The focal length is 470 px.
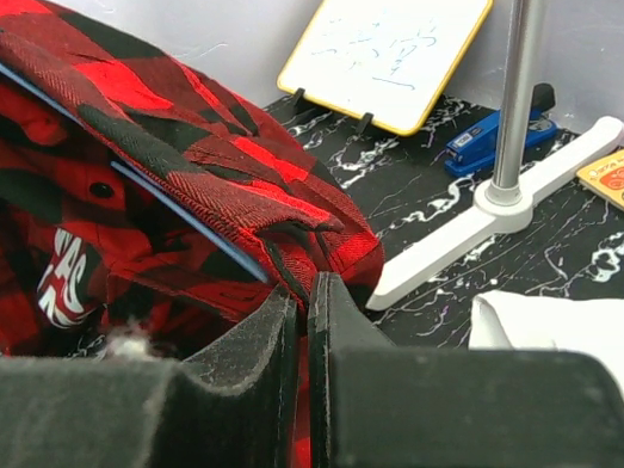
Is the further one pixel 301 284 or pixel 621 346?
pixel 621 346

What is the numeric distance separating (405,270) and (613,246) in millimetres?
192

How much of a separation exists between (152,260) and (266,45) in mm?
617

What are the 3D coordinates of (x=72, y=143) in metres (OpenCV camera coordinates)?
(-0.135, -0.051, 0.269)

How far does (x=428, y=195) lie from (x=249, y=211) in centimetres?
41.8

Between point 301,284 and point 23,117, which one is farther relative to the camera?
point 23,117

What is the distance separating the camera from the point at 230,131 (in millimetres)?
246

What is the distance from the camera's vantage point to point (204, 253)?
24.6cm

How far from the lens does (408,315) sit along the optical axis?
1.345 feet

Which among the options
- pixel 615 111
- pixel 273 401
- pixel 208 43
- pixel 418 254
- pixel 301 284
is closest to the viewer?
pixel 273 401

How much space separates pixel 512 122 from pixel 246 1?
0.505m

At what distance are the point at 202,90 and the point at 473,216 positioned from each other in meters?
0.295

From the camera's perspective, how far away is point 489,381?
0.033 m

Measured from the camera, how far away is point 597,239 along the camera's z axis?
42.2 centimetres

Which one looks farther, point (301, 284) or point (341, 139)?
point (341, 139)

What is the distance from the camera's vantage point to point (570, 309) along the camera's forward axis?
0.370m

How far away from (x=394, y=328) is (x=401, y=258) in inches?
2.73

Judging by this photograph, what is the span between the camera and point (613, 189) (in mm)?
452

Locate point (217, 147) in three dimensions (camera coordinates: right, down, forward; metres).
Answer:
(-0.039, -0.036, 0.198)

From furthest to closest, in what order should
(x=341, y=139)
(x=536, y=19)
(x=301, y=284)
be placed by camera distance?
(x=341, y=139)
(x=536, y=19)
(x=301, y=284)

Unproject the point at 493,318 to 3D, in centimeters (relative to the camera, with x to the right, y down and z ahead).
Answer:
(14.7, 6.8, 37.3)

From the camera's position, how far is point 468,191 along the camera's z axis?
20.22 inches

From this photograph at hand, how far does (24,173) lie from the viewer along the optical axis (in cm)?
25.9
